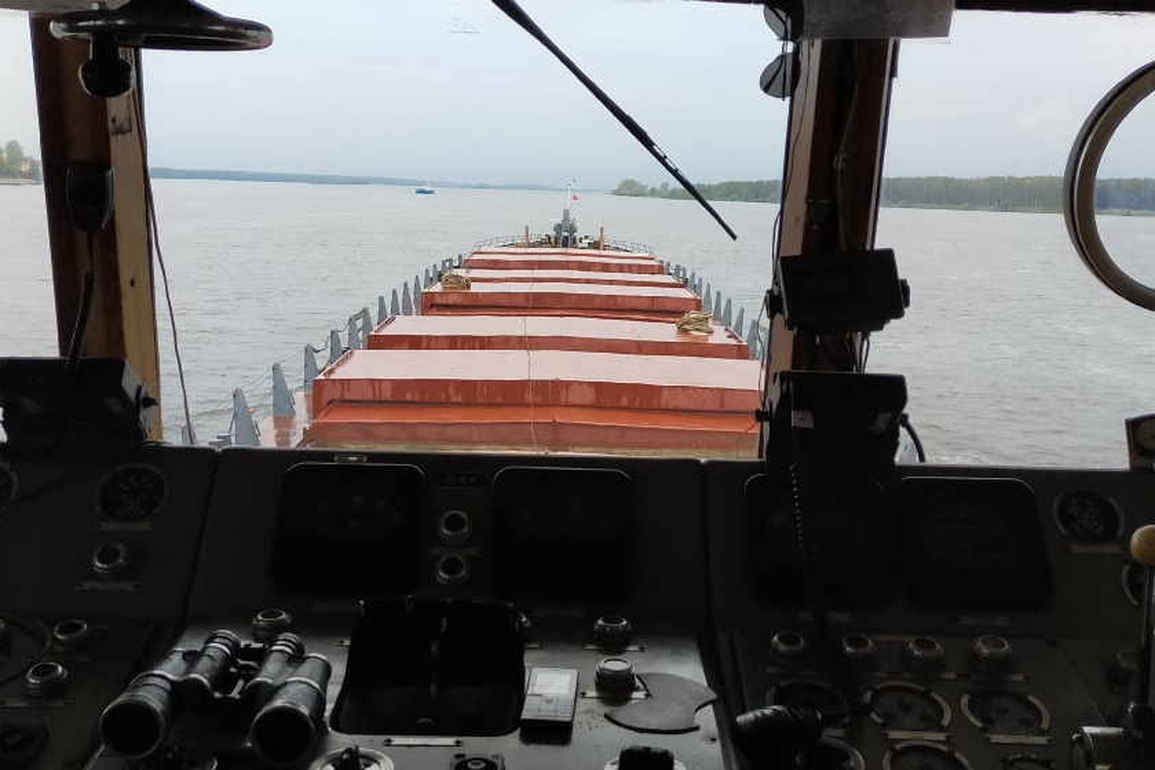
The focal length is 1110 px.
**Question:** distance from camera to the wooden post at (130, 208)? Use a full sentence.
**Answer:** The distance between the lens and the wooden post at (130, 208) is 2.09 m.

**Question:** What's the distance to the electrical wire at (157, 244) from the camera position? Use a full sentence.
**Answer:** The electrical wire at (157, 244) is at a depth of 2.17 m.

